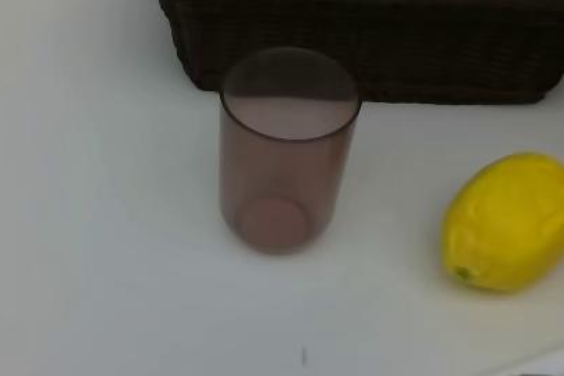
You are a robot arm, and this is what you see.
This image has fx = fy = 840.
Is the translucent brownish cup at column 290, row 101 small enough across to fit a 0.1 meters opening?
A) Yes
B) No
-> A) Yes
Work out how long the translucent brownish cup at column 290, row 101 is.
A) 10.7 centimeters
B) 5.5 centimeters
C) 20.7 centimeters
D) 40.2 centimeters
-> A) 10.7 centimeters
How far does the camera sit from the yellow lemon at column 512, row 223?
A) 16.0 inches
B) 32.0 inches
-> A) 16.0 inches
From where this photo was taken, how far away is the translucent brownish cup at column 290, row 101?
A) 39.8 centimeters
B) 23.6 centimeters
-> A) 39.8 centimeters
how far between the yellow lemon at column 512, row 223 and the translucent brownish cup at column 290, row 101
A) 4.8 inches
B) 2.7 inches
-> A) 4.8 inches
